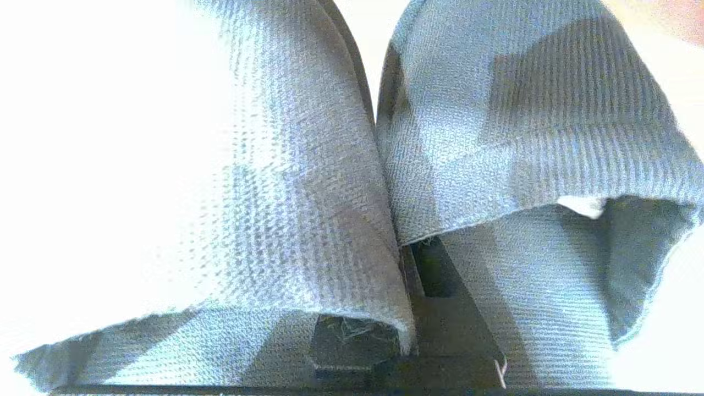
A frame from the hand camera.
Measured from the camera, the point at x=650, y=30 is 25.5 cm away.
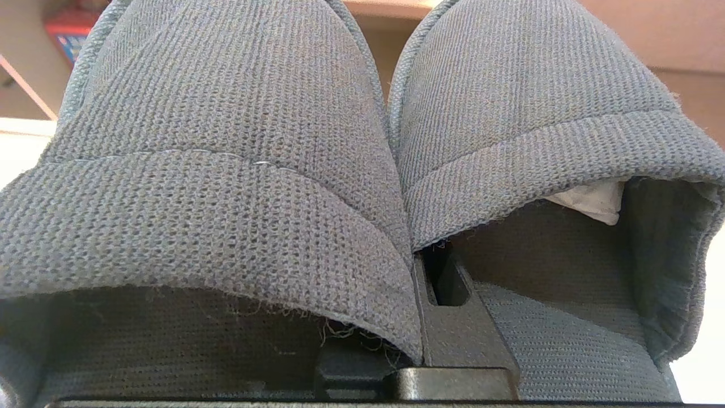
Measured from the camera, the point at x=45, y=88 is 72.1 cm away.
